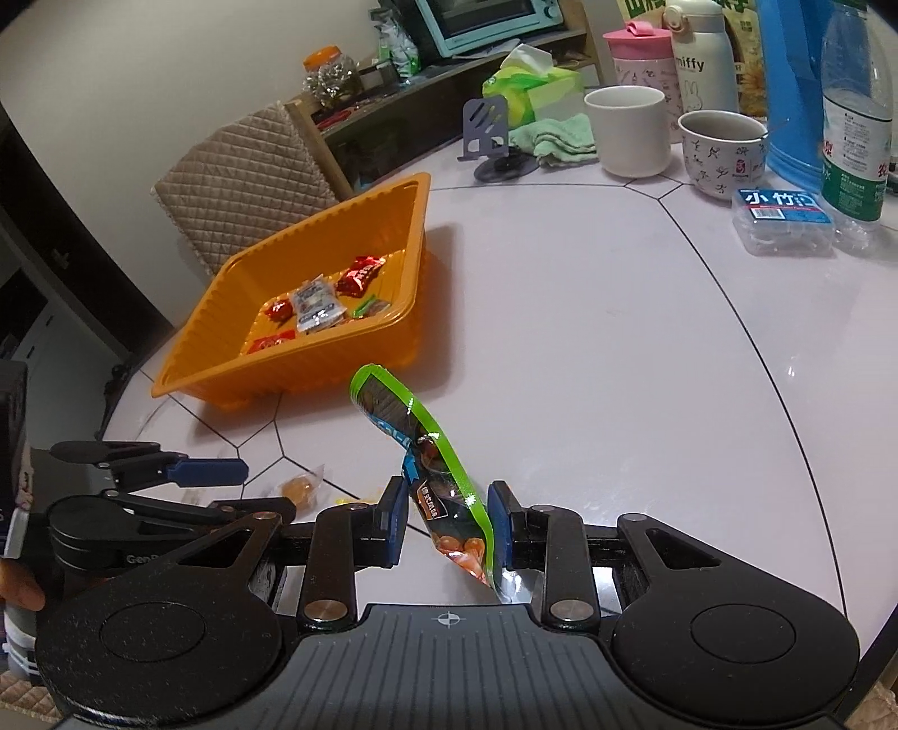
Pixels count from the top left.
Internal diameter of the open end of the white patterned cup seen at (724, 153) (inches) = 3
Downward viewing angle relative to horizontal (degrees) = 45
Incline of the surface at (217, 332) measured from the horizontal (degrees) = 75
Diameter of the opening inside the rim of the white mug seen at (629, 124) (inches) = 3
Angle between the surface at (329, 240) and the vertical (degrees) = 14
